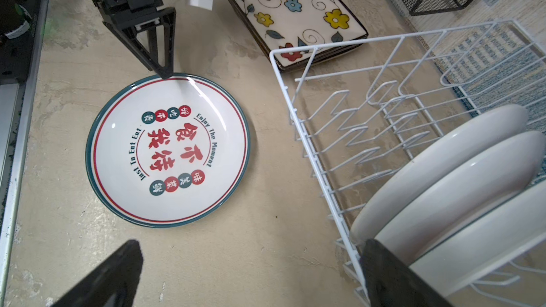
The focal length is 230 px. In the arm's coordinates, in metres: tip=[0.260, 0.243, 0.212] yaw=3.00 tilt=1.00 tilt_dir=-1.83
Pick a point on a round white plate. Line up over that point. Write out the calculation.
Round white plate: at (496, 174)
Spot straight below the gripper: (221, 263)
Error right in the picture ~ 0.184 m
Error up in the picture ~ 0.054 m
Picture right, in the arm's axes = (cos(yaw), sin(yaw)) = (cos(3.00), sin(3.00)) = (-0.990, 0.141)
Picture up, in the arm's axes = (-sin(yaw), cos(yaw)) = (-0.141, -0.990)
Move = error right * picture right + error up * picture up = 0.184 * (-0.990, 0.141) + 0.054 * (-0.141, -0.990) = (-0.190, -0.028) m
New position = tip + move = (0.260, 0.243) + (-0.190, -0.028) = (0.070, 0.215) m
Distance to move = sqrt((-0.190)**2 + (-0.028)**2) = 0.192 m
Lined up already (within 0.02 m)? 0.192 >= 0.02, so no
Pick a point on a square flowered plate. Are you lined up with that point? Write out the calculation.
Square flowered plate: at (287, 6)
Spot straight below the gripper: (221, 263)
Error right in the picture ~ 0.091 m
Error up in the picture ~ 0.402 m
Picture right, in the arm's axes = (cos(yaw), sin(yaw)) = (cos(3.00), sin(3.00)) = (-0.990, 0.141)
Picture up, in the arm's axes = (-sin(yaw), cos(yaw)) = (-0.141, -0.990)
Move = error right * picture right + error up * picture up = 0.091 * (-0.990, 0.141) + 0.402 * (-0.141, -0.990) = (-0.147, -0.385) m
New position = tip + move = (0.260, 0.243) + (-0.147, -0.385) = (0.113, -0.142) m
Distance to move = sqrt((-0.147)**2 + (-0.385)**2) = 0.412 m
Lined up (within 0.02 m)? 0.412 >= 0.02, so no
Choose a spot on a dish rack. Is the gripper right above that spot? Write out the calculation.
Dish rack: at (368, 111)
Spot straight below the gripper: (221, 263)
Error right in the picture ~ 0.242 m
Error up in the picture ~ 0.224 m
Picture right, in the arm's axes = (cos(yaw), sin(yaw)) = (cos(3.00), sin(3.00)) = (-0.990, 0.141)
Picture up, in the arm's axes = (-sin(yaw), cos(yaw)) = (-0.141, -0.990)
Move = error right * picture right + error up * picture up = 0.242 * (-0.990, 0.141) + 0.224 * (-0.141, -0.990) = (-0.271, -0.188) m
New position = tip + move = (0.260, 0.243) + (-0.271, -0.188) = (-0.011, 0.055) m
Distance to move = sqrt((-0.271)**2 + (-0.188)**2) = 0.330 m
Lined up (within 0.02 m)? 0.330 >= 0.02, so no
